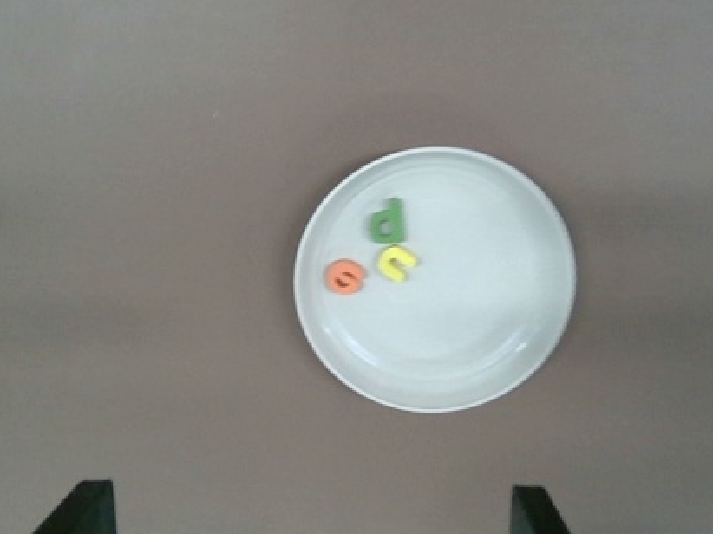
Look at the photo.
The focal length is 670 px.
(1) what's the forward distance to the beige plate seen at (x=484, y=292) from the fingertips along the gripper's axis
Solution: Estimated 33.6 cm.
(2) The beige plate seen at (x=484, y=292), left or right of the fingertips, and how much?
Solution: 10.4 cm right or so.
